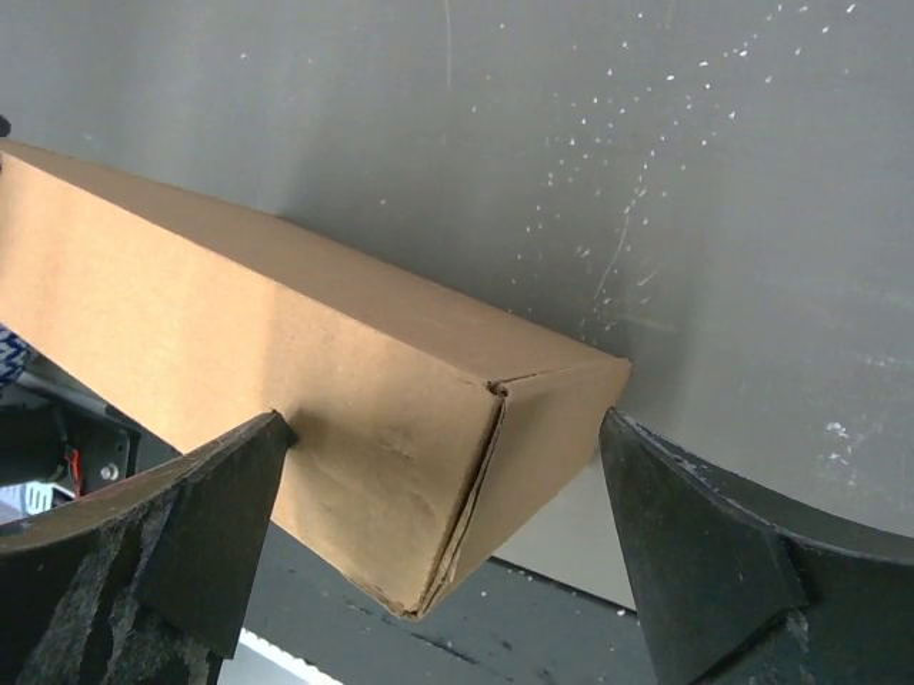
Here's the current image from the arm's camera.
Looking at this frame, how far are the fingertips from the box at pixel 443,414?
roughly 28 millimetres
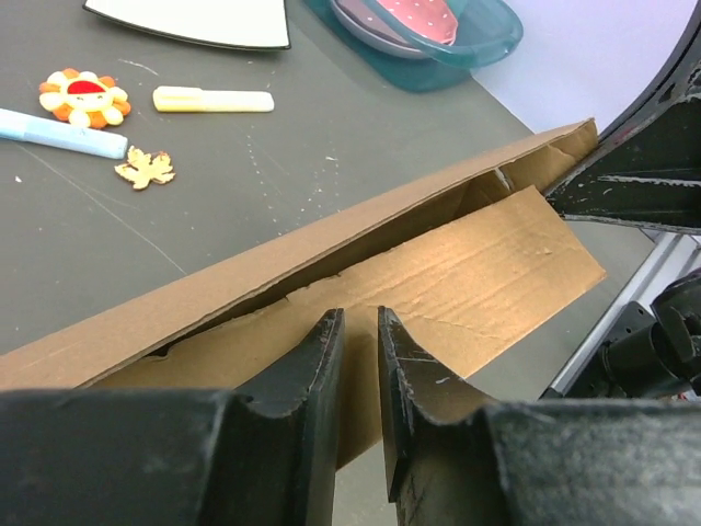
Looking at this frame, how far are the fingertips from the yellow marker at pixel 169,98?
roughly 366 millimetres
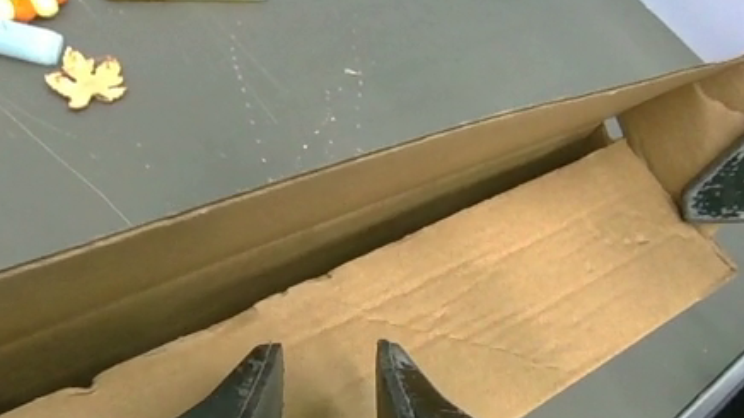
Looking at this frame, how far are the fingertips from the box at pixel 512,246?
roughly 80 millimetres
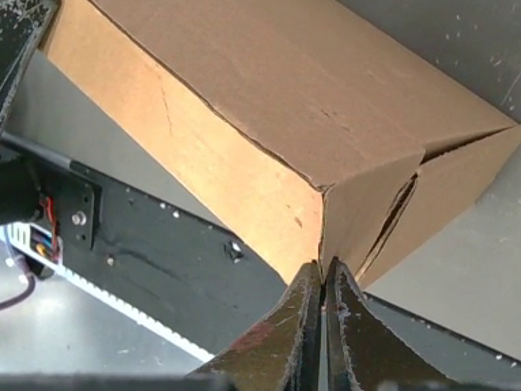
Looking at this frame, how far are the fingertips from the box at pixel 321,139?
roughly 42 millimetres
